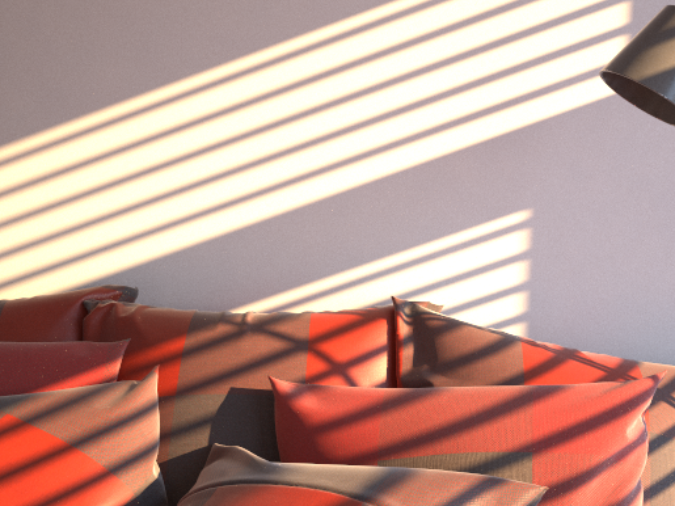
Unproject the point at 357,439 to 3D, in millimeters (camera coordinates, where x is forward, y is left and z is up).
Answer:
(2093, -36, -339)

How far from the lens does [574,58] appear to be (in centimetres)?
253

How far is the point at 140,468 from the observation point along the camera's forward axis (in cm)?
212

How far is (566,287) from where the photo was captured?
2581 millimetres

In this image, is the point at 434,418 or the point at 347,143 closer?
the point at 434,418

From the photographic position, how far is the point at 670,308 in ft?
8.37

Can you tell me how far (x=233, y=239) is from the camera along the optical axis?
2678 mm

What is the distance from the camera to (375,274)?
264cm

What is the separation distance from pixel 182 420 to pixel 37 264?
2.23 feet

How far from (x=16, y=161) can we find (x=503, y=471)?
141cm

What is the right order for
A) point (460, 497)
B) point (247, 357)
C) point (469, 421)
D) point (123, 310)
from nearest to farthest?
point (460, 497) < point (469, 421) < point (247, 357) < point (123, 310)

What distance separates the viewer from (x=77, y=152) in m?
2.71

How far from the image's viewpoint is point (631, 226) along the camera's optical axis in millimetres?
2548

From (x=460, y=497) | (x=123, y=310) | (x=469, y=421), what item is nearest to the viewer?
(x=460, y=497)

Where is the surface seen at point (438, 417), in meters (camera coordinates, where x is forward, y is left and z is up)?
(2.08, -0.18, -0.30)

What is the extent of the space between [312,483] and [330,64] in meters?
1.10

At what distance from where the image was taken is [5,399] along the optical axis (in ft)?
7.07

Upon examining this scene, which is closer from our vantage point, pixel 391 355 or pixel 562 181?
pixel 391 355

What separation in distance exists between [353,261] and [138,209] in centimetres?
51

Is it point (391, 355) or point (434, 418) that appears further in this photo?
point (391, 355)

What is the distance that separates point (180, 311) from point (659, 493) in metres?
1.06

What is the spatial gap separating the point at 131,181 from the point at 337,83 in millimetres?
525

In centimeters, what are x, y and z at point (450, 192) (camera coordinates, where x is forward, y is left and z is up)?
(260, -25, 14)
